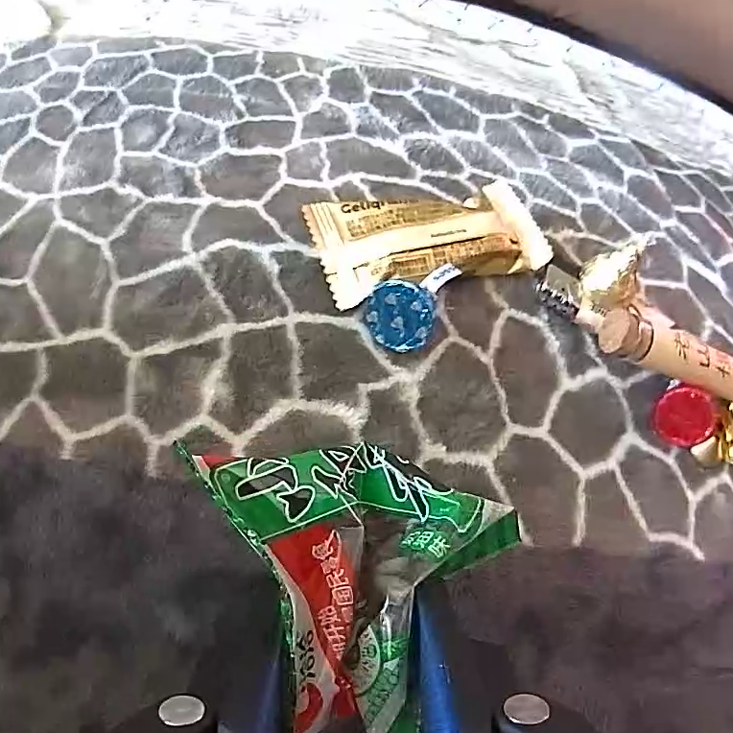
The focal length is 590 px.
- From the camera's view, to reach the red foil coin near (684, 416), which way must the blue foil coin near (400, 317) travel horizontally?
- Right
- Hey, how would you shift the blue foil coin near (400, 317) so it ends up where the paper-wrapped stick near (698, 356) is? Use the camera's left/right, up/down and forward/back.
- Right: 0.102 m; down: 0.009 m; back: 0.003 m
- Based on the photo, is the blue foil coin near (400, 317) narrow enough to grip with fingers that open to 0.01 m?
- No
